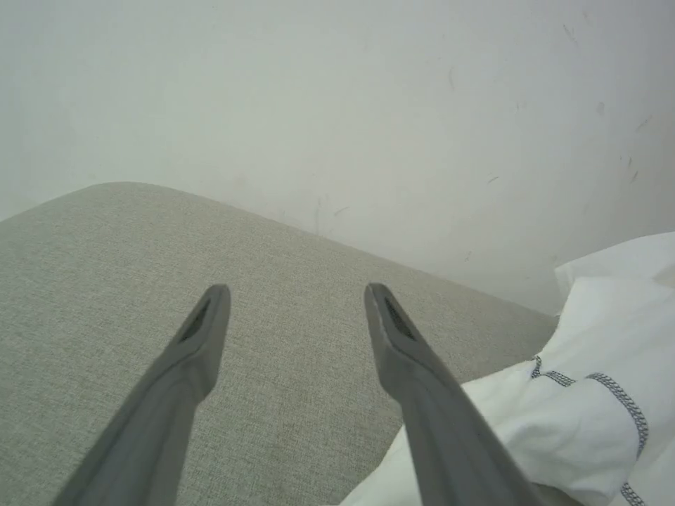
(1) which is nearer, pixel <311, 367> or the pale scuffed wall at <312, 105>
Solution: Pixel <311, 367>.
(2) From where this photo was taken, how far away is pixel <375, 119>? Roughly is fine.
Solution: 51 cm.
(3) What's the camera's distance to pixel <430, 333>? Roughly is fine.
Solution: 32 cm.
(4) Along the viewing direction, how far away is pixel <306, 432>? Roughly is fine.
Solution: 20 cm.
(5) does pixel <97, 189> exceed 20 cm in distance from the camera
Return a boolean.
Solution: True
